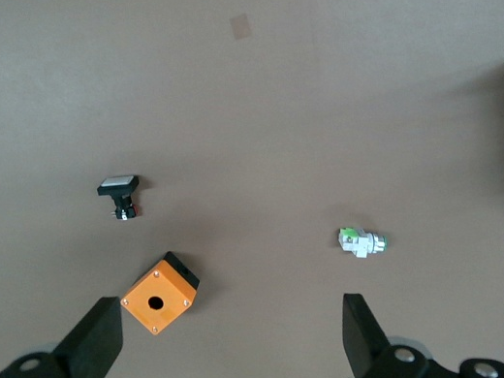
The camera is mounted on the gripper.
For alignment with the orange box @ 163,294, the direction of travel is left.
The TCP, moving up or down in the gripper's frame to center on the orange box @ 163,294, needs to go 151 millimetres down.
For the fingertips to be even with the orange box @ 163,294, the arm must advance 341 millimetres.
